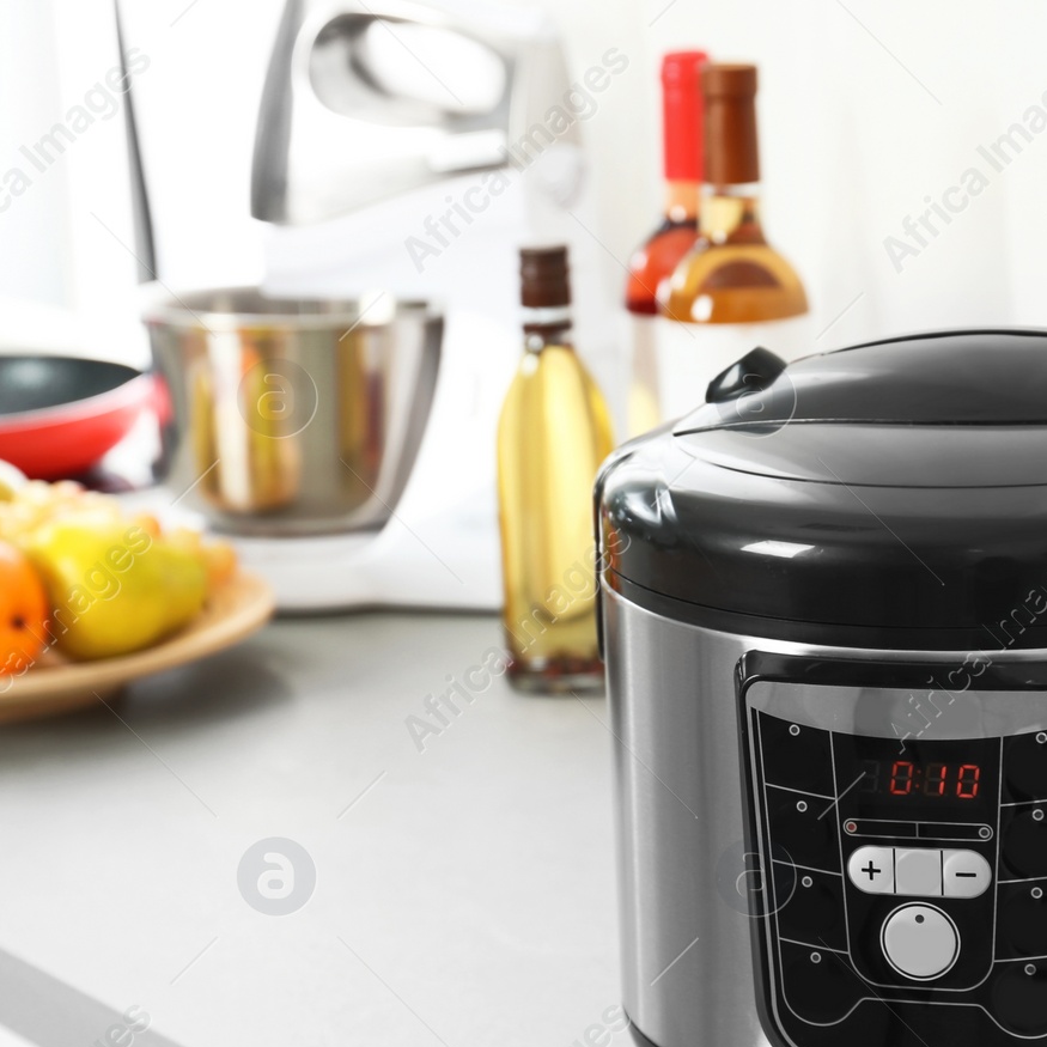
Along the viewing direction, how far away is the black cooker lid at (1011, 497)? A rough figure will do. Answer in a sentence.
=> From where the picture was taken, the black cooker lid at (1011, 497) is about 1.0m away.
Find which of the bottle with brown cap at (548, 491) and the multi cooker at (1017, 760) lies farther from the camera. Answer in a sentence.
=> Comparing the multi cooker at (1017, 760) and the bottle with brown cap at (548, 491), the more distant object is the bottle with brown cap.
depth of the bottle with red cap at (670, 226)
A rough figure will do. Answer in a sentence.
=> The distance between the lens and the bottle with red cap at (670, 226) is 1.5m.
